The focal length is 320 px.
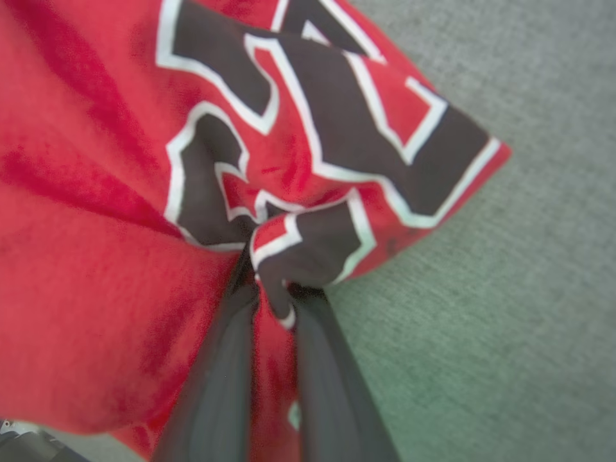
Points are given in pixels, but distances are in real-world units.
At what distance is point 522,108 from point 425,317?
0.198ft

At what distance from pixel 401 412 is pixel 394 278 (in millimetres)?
41

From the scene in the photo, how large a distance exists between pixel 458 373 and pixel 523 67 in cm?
8.3

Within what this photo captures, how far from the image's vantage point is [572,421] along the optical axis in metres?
0.096

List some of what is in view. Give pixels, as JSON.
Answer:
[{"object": "shirt", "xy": [21, 212]}]

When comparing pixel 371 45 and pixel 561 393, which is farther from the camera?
pixel 561 393

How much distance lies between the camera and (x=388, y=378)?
0.309 ft

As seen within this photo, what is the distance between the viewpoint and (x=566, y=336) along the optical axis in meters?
0.092

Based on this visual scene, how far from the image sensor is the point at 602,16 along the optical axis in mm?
84

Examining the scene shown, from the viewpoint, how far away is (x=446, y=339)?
92mm

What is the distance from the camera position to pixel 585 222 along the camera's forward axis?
88mm

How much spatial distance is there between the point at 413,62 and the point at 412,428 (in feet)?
0.337

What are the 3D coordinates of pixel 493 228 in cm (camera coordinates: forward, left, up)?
(8.8, -4.8, 0.1)

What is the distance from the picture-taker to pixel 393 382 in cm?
9.4

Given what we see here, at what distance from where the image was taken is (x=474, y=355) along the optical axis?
0.093 m

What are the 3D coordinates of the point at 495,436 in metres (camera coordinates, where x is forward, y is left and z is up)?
(0.096, -0.055, -0.060)

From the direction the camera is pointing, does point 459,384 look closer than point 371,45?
No
